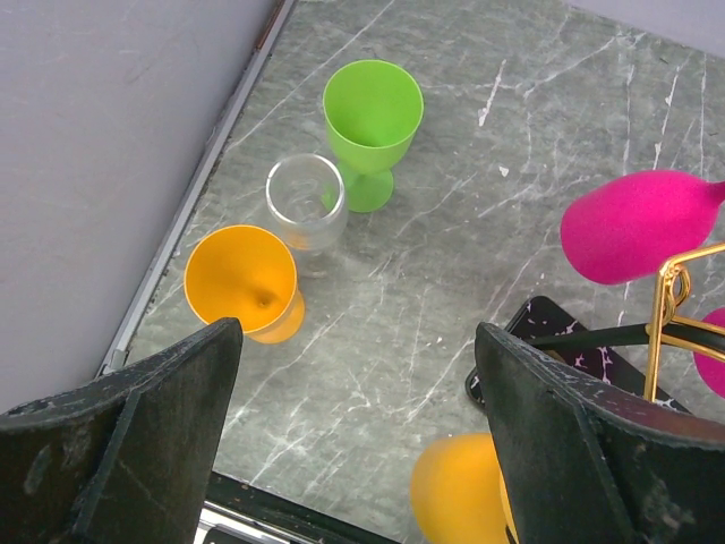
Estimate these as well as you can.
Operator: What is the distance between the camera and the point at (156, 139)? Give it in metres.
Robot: about 0.448m
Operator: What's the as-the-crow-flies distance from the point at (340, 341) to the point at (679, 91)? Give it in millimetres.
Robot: about 549mm
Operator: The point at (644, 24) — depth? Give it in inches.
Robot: about 23.1in
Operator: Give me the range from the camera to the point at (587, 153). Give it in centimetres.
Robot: about 55.1cm
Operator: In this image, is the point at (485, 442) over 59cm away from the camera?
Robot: no
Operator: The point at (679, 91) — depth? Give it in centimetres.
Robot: about 57.6cm
